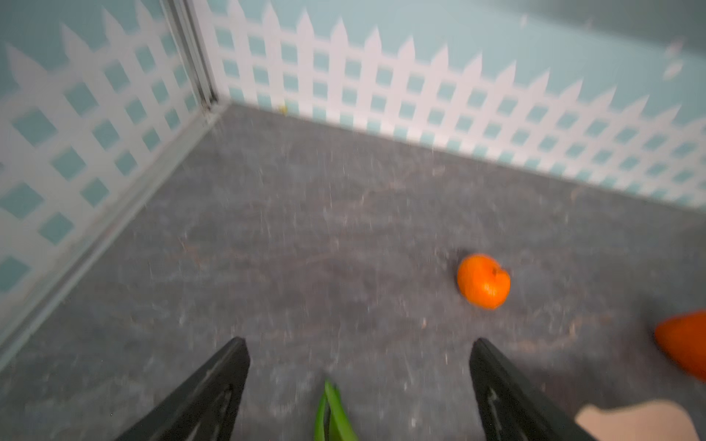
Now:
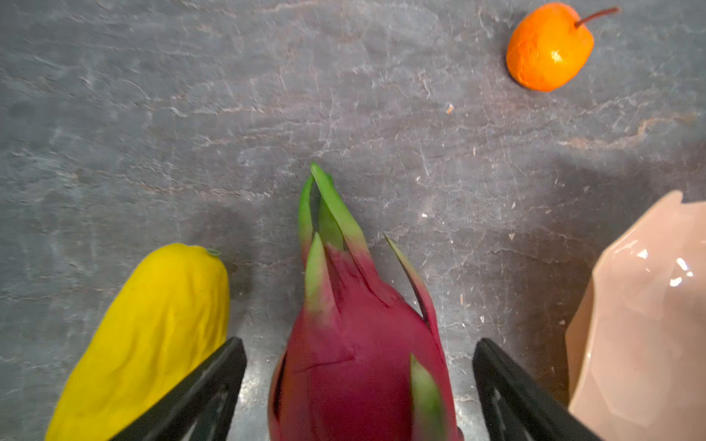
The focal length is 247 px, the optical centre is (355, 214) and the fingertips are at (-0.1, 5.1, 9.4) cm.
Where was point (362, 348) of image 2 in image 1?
out of view
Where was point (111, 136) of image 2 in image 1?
[185, 363]
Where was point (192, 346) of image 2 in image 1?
out of view
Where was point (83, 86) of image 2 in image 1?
[176, 325]
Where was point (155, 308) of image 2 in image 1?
out of view
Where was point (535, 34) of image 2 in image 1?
[470, 276]
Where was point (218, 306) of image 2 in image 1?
out of view
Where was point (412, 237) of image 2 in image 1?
out of view
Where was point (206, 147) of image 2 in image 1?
[249, 368]
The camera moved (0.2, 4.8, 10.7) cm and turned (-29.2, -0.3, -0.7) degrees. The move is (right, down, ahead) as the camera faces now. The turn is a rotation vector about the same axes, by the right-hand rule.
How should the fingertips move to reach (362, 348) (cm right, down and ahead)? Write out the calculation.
In image 1: out of view, so can't triangulate
Estimated depth ≈ 9.3 cm
Right of the camera ≈ 0.3 cm
Down from the camera ≈ 4.7 cm
Offset = (right, down, depth) - fingertips = (0.3, 4.7, 9.3) - (-0.1, 5.1, 9.4) = (0.4, -0.4, -0.1) cm
Between the fingers? yes
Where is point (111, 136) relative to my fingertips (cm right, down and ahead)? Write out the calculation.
In image 1: (185, 363)
Lens distortion: small
Without the rotation = (185, 363) rotated by (29.2, 0.3, 0.7) degrees = (210, 220)
Shift in x = 210 - 111 = 99 px
Pixels from centre = 210 - 355 = -145 px
Depth = (focal length × move right - pixels from centre × move ahead) / shift = (247 × 0.2 - (-145) × 10.7) / 99 = (49.4 - (-1551.5)) / 99 = 1600.9 / 99 = 16.2 cm
Right of the camera ≈ -16.1 cm
Down from the camera ≈ -4.7 cm
Offset = (right, down, depth) - fingertips = (-16.1, -4.7, 16.2) - (-0.1, 5.1, 9.4) = (-16.0, -9.8, 6.8) cm
Between the fingers? no
